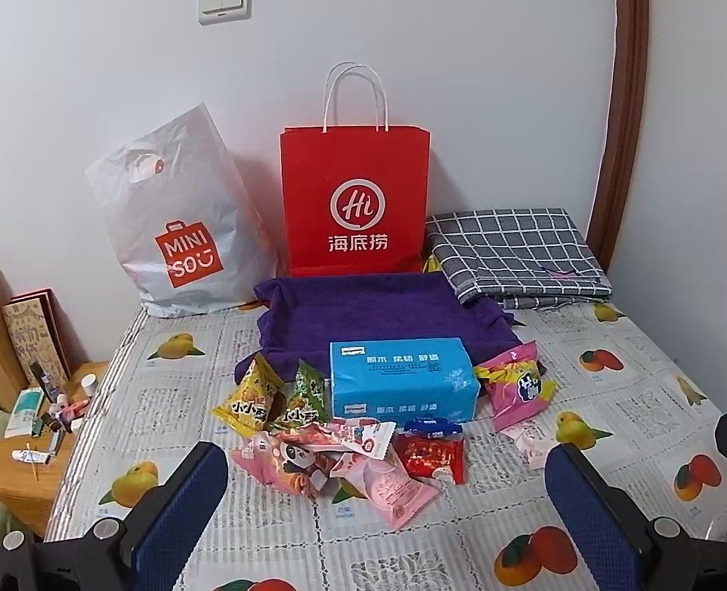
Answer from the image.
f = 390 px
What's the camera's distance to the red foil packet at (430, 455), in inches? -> ~13.3 in
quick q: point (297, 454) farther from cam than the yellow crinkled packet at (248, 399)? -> no
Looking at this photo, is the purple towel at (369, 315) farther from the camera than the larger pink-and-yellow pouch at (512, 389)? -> yes
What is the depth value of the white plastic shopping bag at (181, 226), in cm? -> ~51.4 cm
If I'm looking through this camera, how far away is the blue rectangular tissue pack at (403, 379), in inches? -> ~15.0 in
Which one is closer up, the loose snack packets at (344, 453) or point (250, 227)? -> the loose snack packets at (344, 453)
